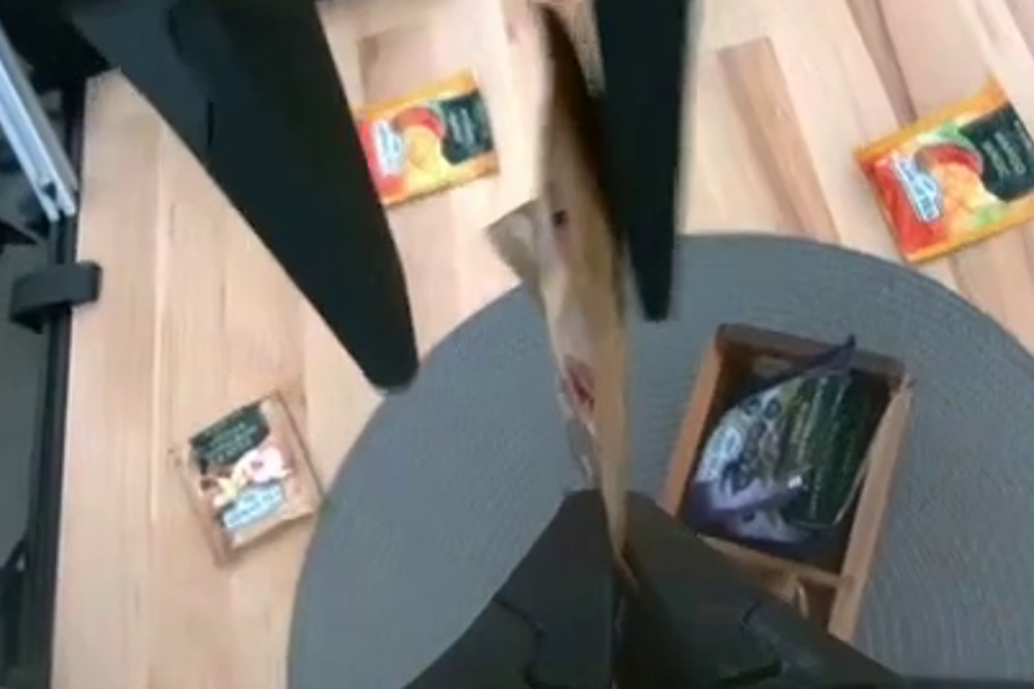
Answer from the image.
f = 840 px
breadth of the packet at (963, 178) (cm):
7
